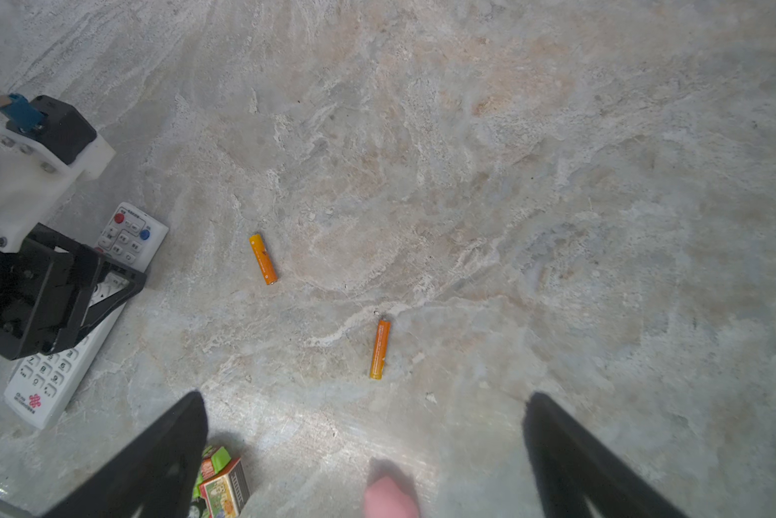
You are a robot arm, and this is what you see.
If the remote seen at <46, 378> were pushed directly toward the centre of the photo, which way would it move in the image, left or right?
right

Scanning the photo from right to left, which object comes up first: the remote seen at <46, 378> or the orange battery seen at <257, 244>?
the orange battery

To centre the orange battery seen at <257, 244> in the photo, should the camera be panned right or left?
left

